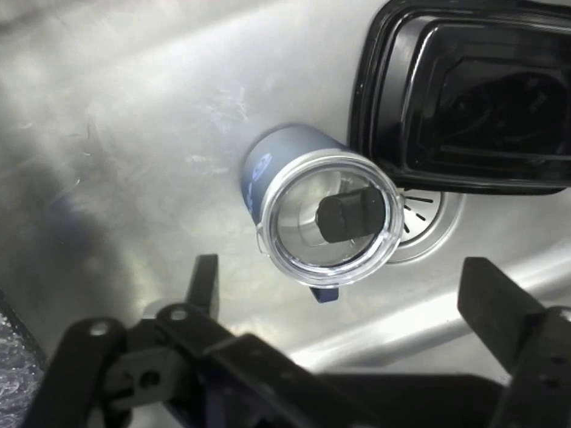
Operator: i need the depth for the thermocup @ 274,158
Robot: Around 31.3 centimeters.
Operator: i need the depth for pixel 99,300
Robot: Around 37.3 centimeters.
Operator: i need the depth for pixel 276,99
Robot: Around 36.1 centimeters.
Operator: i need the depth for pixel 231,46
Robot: Around 34.0 centimeters.
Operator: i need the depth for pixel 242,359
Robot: Around 9.0 centimeters.
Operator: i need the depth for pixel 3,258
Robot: Around 25.4 centimeters.
